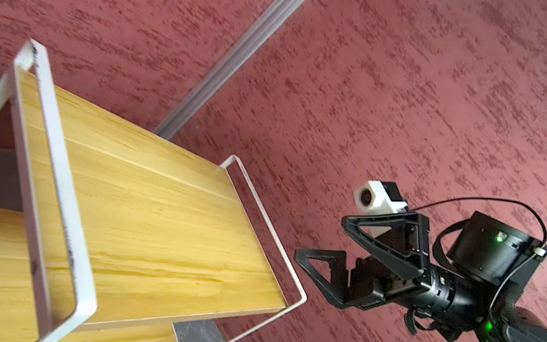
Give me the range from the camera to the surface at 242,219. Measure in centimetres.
43.3 centimetres, roughly.

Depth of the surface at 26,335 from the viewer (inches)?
Somewhere near 11.0 inches.

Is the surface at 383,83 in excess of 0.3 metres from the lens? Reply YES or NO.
YES.

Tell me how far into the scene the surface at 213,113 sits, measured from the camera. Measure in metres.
About 0.891 metres.

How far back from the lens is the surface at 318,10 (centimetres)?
82.1 centimetres or so.

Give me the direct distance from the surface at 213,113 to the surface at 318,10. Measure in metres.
My estimate is 0.317 metres.

